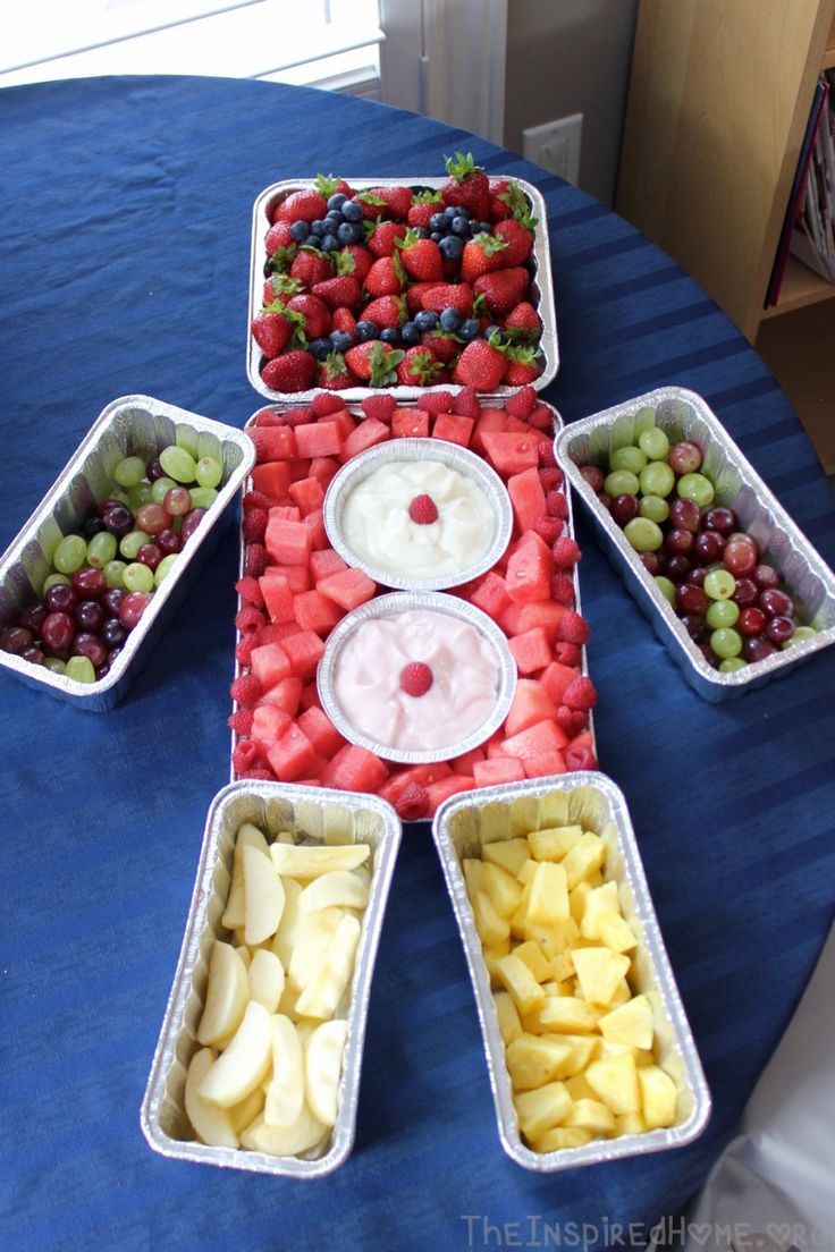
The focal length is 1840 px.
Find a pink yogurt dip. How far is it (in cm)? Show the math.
Location: (446, 691)
Endpoints: (334, 677), (498, 682)
Span in the image = sqrt((498 - 334)**2 + (682 - 677)**2) = 164 px
True span ~ 10.5 cm
Depth = focal length * true span / span in the image = 1840 * 10.5 / 164 = 117.8 cm
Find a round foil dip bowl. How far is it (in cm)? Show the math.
Location: (391, 614)
Endpoints: (319, 669), (515, 682)
Span in the image = sqrt((515 - 319)**2 + (682 - 669)**2) = 196 px
True span ~ 12.5 cm
Depth = focal length * true span / span in the image = 1840 * 12.5 / 196 = 117.3 cm
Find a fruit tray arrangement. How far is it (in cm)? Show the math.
Location: (330, 590)
Endpoints: (387, 395), (424, 815)
Span in the image = sqrt((424 - 387)**2 + (815 - 395)**2) = 422 px
True span ~ 27.3 cm
Depth = focal length * true span / span in the image = 1840 * 27.3 / 422 = 119.0 cm
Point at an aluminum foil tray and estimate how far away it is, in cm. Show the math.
Location: (204, 928)
Endpoints: (216, 1165), (313, 789)
Span in the image = sqrt((313 - 216)**2 + (1165 - 789)**2) = 388 px
True span ~ 22.1 cm
Depth = focal length * true span / span in the image = 1840 * 22.1 / 388 = 104.8 cm
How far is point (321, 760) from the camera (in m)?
1.140
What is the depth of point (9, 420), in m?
1.323
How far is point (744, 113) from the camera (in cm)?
154.4
